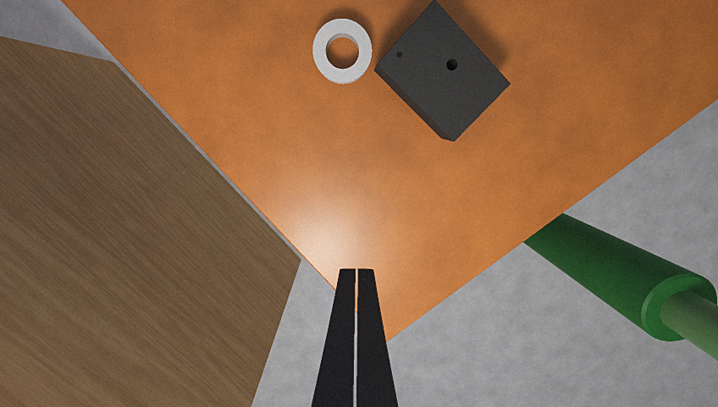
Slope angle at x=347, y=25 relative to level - 0 degrees
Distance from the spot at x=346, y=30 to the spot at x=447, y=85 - 10.8 centimeters
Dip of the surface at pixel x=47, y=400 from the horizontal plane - 90 degrees
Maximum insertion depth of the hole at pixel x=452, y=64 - 1.8 centimeters
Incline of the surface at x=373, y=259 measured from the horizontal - 0 degrees
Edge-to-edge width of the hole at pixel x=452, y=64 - 1.0 centimeters
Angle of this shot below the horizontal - 76 degrees
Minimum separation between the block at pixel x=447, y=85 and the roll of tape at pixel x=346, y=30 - 0.6 centimeters
